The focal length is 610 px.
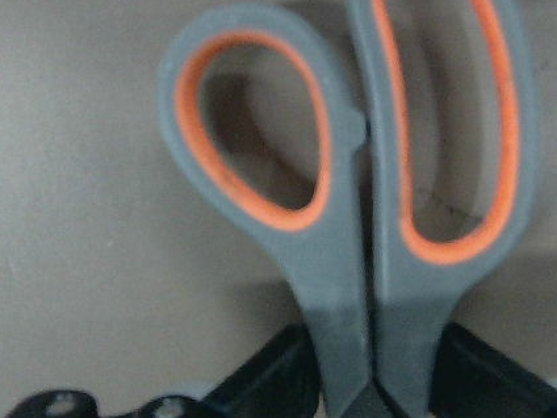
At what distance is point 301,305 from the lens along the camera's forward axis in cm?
12.8

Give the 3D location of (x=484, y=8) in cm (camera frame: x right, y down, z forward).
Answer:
(4.6, -4.5, 13.2)

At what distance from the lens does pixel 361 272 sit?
125mm

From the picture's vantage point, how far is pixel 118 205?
0.155m

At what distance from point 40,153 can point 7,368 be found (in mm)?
56

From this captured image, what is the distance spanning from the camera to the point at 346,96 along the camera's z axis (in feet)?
0.422

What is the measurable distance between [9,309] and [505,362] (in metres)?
0.120

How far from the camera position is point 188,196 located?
153 mm

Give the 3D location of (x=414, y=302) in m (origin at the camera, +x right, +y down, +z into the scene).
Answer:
(0.028, 0.020, 0.125)

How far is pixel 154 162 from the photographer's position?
15.3cm

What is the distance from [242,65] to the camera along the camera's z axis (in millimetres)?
150

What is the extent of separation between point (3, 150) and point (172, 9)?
5.4 centimetres

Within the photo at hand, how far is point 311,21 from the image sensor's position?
14.8cm

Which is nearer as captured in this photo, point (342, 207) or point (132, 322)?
point (342, 207)

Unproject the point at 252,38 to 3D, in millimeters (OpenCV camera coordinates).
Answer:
(-6, -38, 134)

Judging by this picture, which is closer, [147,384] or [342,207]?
[342,207]

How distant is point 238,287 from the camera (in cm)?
15.5

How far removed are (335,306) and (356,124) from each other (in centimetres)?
3.9

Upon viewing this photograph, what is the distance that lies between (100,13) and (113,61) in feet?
0.039

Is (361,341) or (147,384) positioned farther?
(147,384)

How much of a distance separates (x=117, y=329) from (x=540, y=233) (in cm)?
10.9
